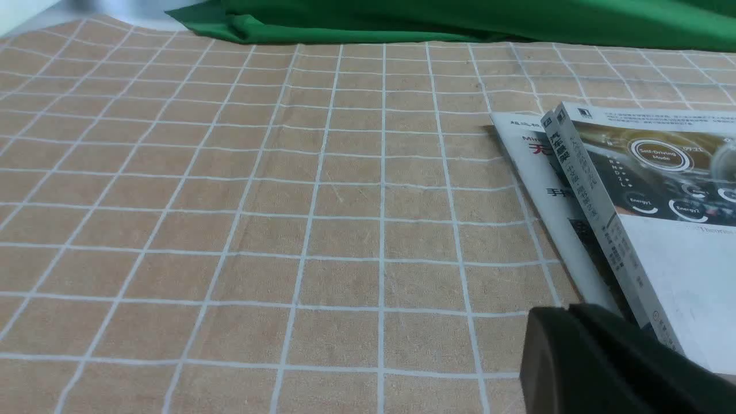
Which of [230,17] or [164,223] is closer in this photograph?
[164,223]

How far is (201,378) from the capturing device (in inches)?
11.38

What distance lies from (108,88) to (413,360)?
48.4 centimetres

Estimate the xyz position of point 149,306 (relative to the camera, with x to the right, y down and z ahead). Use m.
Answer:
(-0.140, 0.059, 0.331)

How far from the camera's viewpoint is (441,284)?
0.347m

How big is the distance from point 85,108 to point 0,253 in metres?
0.226

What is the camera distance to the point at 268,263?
36.3cm

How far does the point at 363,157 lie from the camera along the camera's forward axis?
0.474 metres

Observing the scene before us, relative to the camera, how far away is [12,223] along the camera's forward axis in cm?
39.7

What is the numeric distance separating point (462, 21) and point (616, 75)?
0.205 meters

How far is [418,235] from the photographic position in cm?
38.7

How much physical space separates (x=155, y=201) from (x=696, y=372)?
408mm

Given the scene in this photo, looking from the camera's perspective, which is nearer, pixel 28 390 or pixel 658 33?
pixel 28 390

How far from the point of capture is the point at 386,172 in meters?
0.454

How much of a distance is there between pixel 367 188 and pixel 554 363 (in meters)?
0.347

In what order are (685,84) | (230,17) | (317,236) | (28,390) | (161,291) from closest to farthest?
(28,390), (161,291), (317,236), (685,84), (230,17)

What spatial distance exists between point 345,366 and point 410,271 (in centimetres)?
8.9

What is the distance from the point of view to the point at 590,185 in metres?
0.383

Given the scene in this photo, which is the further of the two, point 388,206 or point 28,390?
point 388,206

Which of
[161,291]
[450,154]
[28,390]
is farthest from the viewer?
[450,154]

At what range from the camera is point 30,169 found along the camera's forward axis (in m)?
0.454

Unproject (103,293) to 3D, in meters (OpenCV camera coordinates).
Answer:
(-0.174, 0.052, 0.340)

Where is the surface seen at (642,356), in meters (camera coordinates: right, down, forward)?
(0.046, 0.024, 0.088)
